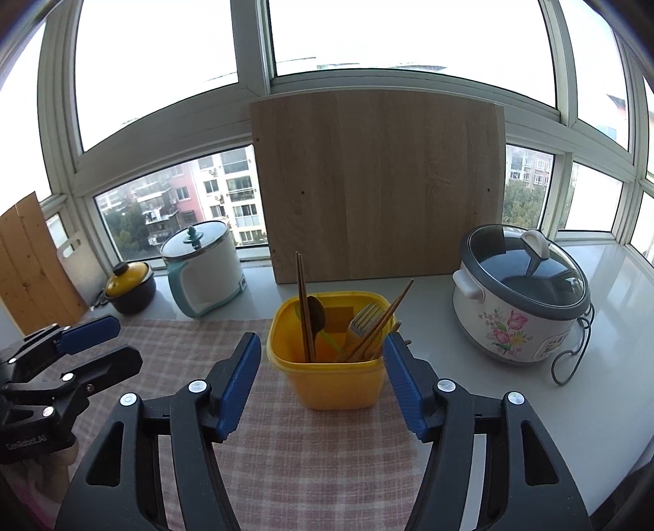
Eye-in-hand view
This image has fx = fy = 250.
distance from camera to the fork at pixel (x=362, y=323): 30.7 cm
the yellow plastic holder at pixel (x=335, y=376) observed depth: 24.4 cm
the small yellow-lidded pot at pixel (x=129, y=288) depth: 49.5 cm
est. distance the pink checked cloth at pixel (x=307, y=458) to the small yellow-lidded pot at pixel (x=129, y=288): 55.5 cm
